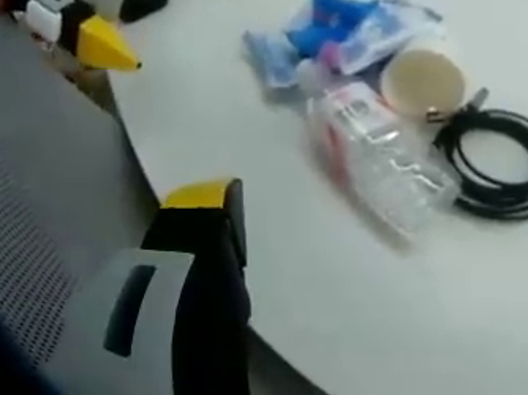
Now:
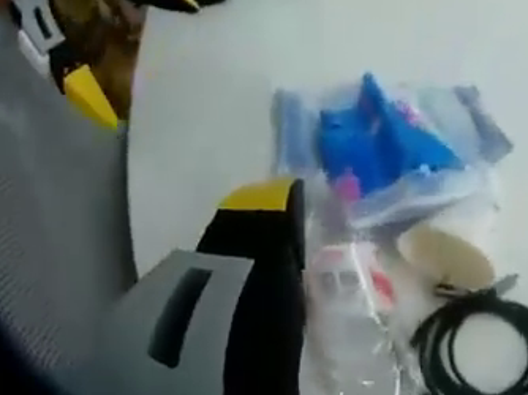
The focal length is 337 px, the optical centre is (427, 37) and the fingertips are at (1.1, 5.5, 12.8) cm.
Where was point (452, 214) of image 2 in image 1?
[416, 40]
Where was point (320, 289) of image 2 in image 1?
[340, 124]
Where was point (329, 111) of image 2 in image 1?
[293, 31]
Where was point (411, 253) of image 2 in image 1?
[396, 93]
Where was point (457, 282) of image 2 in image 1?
[440, 106]
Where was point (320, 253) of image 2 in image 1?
[329, 98]
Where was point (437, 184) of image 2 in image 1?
[395, 20]
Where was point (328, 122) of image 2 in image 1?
[295, 35]
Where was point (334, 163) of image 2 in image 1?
[312, 48]
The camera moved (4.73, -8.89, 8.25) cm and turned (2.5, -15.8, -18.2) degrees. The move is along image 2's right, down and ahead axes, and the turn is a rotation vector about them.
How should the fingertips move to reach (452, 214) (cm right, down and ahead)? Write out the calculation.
In image 1: (416, 40)
Lens distortion: too large to triangulate
Depth: about 19.1 cm
Right of the camera: about 1.6 cm
Down from the camera: about 11.2 cm
Offset = (right, down, depth) - fingertips = (1.6, 11.2, 19.1) - (1.1, 5.5, 12.8) = (0.5, 5.7, 6.3) cm
Between the fingers? no
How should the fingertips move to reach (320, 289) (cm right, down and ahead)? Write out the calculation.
In image 1: (340, 124)
Lens distortion: too large to triangulate
Depth: about 14.7 cm
Right of the camera: about -6.2 cm
Down from the camera: about 14.7 cm
Offset = (right, down, depth) - fingertips = (-6.2, 14.7, 14.7) - (1.1, 5.5, 12.8) = (-7.3, 9.2, 1.9) cm
Between the fingers? no
